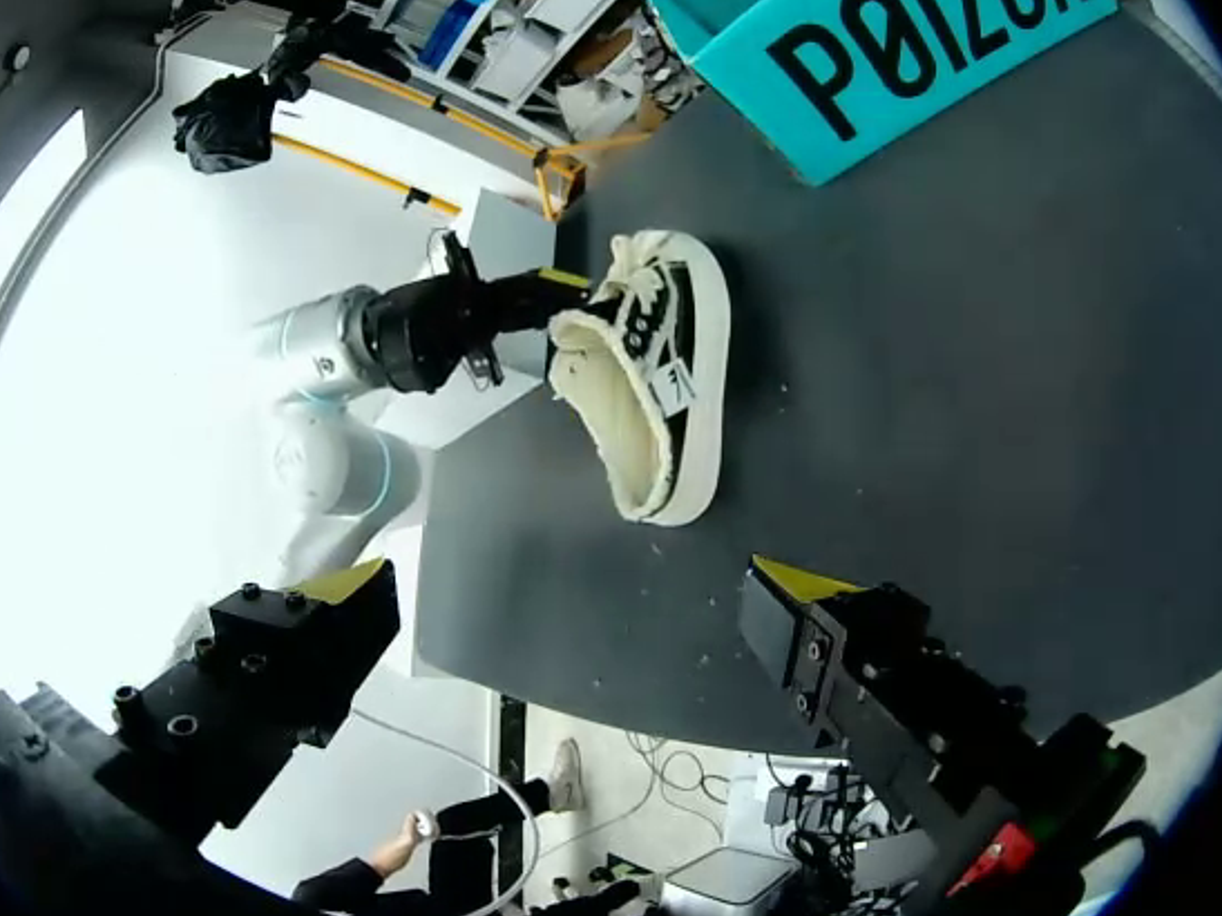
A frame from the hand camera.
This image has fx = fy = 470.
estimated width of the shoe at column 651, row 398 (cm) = 14.2
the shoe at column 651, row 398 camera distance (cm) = 32.0
